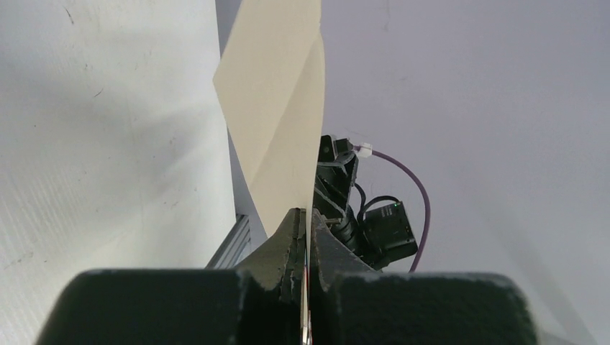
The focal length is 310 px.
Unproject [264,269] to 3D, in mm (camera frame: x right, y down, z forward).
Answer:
(-13, 22, 76)

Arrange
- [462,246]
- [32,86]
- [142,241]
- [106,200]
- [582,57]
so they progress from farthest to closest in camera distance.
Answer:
[462,246] > [582,57] > [142,241] > [106,200] > [32,86]

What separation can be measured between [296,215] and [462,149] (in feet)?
1.94

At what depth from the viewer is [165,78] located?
41.1cm

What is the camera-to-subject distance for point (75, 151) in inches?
11.36

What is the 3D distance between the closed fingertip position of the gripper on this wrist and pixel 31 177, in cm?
25.6

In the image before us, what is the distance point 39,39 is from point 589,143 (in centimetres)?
81.9

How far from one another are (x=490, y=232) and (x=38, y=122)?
79.2 cm

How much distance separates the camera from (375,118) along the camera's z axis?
0.63 m

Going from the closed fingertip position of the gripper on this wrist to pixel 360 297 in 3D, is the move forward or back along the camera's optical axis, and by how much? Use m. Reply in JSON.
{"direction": "back", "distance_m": 0.118}

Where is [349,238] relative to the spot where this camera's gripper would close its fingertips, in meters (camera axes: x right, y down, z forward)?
(0.046, 0.058, 0.262)

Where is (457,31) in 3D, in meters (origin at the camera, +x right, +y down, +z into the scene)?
(0.246, -0.262, 0.541)

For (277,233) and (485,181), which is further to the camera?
(485,181)

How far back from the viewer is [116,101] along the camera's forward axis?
33.1 cm

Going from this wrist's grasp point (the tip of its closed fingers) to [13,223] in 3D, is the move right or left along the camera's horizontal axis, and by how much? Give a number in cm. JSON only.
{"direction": "left", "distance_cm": 23.9}

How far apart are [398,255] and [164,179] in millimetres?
335

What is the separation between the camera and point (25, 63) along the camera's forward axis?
0.24 m

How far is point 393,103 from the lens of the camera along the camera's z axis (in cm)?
60.9

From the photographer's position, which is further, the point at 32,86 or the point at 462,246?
the point at 462,246

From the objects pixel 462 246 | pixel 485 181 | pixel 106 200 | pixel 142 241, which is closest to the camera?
pixel 106 200

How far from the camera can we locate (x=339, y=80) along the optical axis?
0.60m

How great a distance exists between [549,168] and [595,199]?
0.12 m

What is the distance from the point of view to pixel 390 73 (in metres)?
0.59

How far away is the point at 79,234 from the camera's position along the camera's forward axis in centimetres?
30.2

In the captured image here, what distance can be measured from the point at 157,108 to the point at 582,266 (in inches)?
36.02

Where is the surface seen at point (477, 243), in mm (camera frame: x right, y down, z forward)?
(374, 145, 728)
